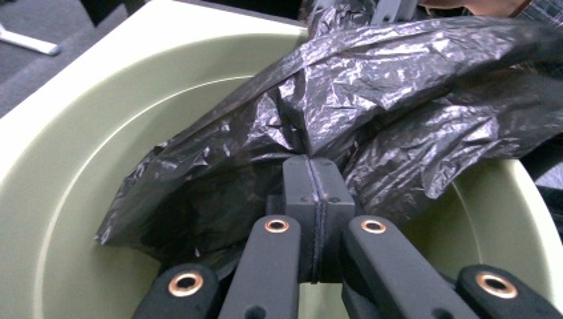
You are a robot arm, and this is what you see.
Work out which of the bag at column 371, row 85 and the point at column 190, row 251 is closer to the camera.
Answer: bag at column 371, row 85
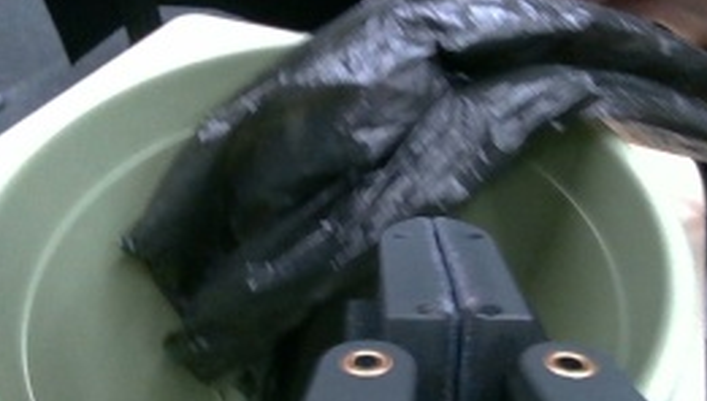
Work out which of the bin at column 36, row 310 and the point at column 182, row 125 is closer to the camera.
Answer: bin at column 36, row 310
